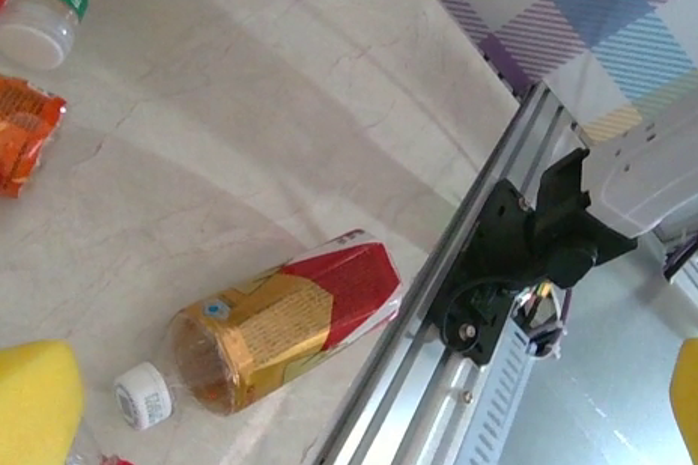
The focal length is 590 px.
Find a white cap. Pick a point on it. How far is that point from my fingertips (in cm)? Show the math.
Where the fingertips would meet: pixel (375, 371), depth ≈ 9.3 cm
White cap: pixel (143, 393), depth ≈ 29.1 cm
Ahead = object depth - fingertip depth = 29.1 - 9.3 = 19.8 cm
Right of the fingertips ≈ -11.3 cm
Down from the fingertips ≈ 8.7 cm
Total distance = √(ahead² + right² + down²) = √(19.8² + (-11.3)² + 8.7²) = 24.4 cm
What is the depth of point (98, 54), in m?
0.400
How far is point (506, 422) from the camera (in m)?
0.499
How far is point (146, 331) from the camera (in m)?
0.348
